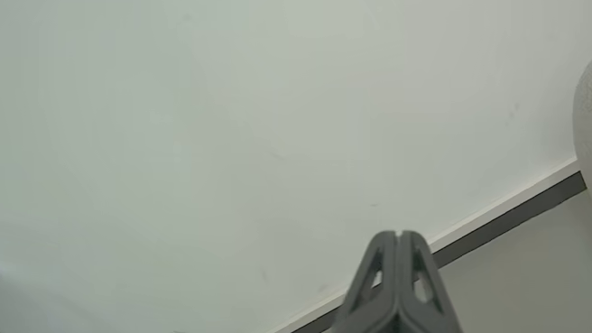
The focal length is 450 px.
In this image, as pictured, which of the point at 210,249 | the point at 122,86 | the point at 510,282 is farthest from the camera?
the point at 210,249

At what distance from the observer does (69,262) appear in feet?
3.19

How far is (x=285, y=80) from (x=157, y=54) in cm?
18.8

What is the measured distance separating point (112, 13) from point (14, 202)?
42.7 centimetres

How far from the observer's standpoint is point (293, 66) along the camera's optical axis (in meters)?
0.70

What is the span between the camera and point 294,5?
0.66 m

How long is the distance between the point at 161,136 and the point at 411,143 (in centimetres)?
40.9

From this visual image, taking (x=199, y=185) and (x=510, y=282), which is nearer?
(x=510, y=282)

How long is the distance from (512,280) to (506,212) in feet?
0.42

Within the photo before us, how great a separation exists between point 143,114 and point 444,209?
20.65 inches

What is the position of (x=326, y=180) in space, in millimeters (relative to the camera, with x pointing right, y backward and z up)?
(52, -784, -24)

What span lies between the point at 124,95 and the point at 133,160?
0.11 meters

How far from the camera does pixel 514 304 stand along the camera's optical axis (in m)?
0.63

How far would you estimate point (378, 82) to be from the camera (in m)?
0.69

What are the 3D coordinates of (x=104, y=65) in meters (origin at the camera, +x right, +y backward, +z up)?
(-0.279, -0.759, 0.148)

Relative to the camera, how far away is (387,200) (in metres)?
0.78

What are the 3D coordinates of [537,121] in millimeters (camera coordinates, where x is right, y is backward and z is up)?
(385, -662, 79)

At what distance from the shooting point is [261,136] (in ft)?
2.52

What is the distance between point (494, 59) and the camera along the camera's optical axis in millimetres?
635

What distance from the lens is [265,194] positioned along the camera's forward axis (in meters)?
0.82

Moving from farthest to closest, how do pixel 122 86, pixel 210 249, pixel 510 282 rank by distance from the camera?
pixel 210 249 → pixel 122 86 → pixel 510 282

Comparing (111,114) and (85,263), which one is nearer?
(111,114)

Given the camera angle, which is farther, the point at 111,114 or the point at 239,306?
the point at 239,306
